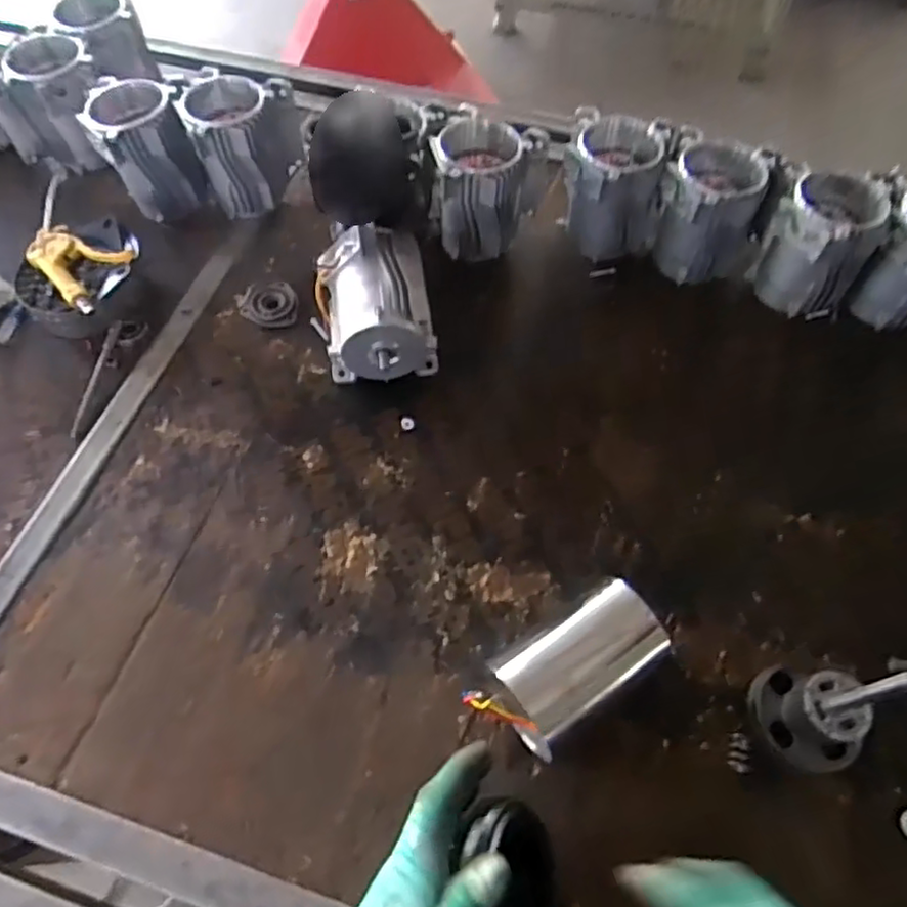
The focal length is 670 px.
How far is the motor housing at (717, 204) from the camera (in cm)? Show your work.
Opposite edges: (732, 144), (677, 284)
Physical size ≈ 18.0 cm
Apparent size = √((732 − 677)² + (284 − 144)²) = 150 px
Distance from the camera = focal length × physical size / apparent size = 670 × 18.0 / 150 = 80.4 cm
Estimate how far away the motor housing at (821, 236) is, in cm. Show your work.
Opposite edges: (854, 175), (790, 318)
Physical size ≈ 18.4 cm
Apparent size = √((854 − 790)² + (318 − 175)²) = 157 px
Distance from the camera = focal length × physical size / apparent size = 670 × 18.4 / 157 = 78.5 cm
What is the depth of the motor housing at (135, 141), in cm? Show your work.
Opposite edges: (110, 80), (189, 215)
Physical size ≈ 19.9 cm
Apparent size = √((189 − 110)² + (215 − 80)²) = 156 px
Distance from the camera = focal length × physical size / apparent size = 670 × 19.9 / 156 = 85.5 cm
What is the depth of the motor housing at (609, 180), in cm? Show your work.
Opposite edges: (613, 114), (613, 262)
Physical size ≈ 17.9 cm
Apparent size = 262 − 114 = 148 px
Distance from the camera = focal length × physical size / apparent size = 670 × 17.9 / 148 = 81.0 cm
